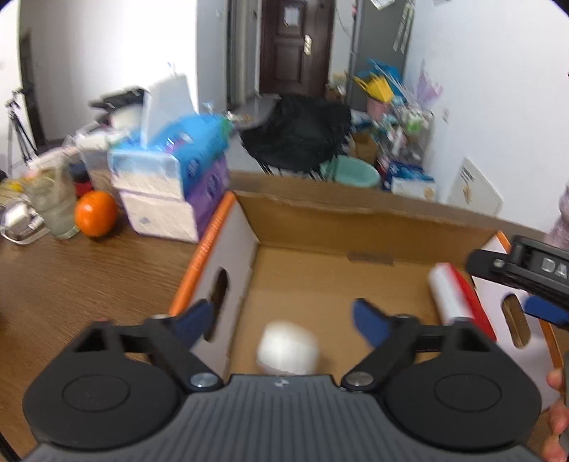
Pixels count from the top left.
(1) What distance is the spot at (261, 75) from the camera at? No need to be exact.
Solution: 3.91 m
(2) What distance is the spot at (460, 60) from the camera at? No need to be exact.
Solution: 1.05 m
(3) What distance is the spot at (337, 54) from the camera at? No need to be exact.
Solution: 3.47 m
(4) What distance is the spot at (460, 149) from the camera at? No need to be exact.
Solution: 1.17 m
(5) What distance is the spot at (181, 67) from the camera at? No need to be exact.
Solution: 2.00 m
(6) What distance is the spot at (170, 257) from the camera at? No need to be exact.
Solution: 0.29 m
